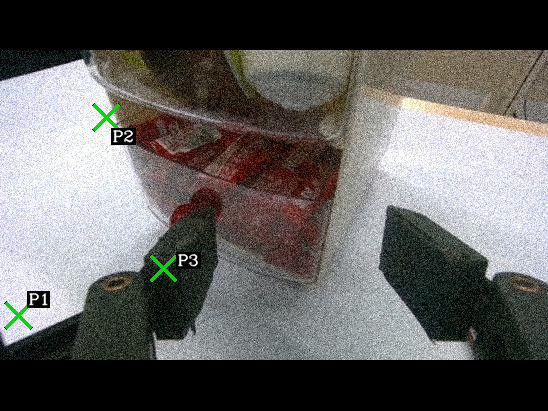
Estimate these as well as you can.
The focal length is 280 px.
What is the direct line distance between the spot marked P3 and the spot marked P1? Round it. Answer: 15 cm
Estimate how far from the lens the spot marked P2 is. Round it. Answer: 33 cm
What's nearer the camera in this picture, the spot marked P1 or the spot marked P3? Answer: The spot marked P3
